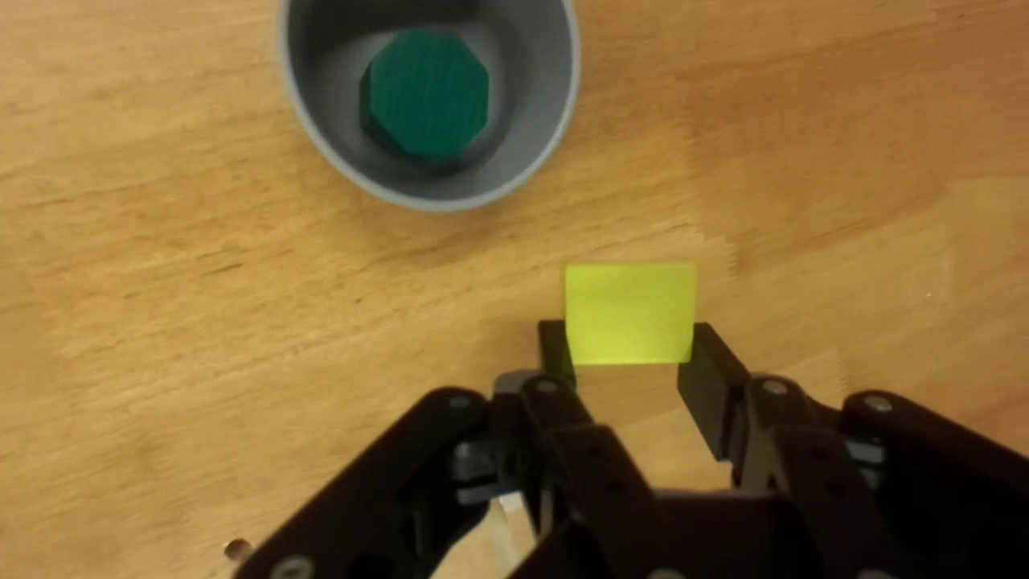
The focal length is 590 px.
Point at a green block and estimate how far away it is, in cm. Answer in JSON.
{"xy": [427, 77], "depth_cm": 18.6}
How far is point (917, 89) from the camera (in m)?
0.301
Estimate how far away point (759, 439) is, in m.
0.109
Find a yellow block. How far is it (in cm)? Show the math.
Location: (630, 300)
Opposite edges: (565, 314), (694, 313)
Size in pixels = √((694 − 565)² + (314 − 313)²) = 129 px
Real size ≈ 3.3 cm
Distance from the camera = focal length × real size ÷ size in pixels = 590 × 3.3 ÷ 129 = 15.1 cm
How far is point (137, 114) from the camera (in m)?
0.196
